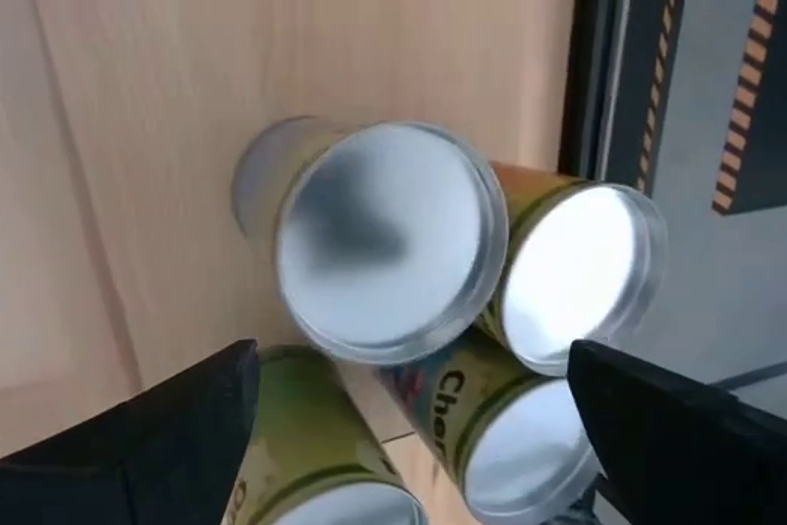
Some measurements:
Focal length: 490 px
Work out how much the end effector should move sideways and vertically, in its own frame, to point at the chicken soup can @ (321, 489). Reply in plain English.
To line the gripper up with the chicken soup can @ (321, 489) in its own frame, it should move 2.9 centimetres to the left and 7.2 centimetres down.
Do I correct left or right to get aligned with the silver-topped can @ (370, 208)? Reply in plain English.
For alignment with the silver-topped can @ (370, 208), the direction of travel is left.
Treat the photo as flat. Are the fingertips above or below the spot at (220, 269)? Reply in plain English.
The fingertips appear below the spot at (220, 269) in the photo.
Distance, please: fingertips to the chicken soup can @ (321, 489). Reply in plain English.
From the fingertips, the distance to the chicken soup can @ (321, 489) comes to 8.5 centimetres.
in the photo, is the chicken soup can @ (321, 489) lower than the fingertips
Yes.
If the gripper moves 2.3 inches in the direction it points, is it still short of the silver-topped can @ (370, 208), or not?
No.
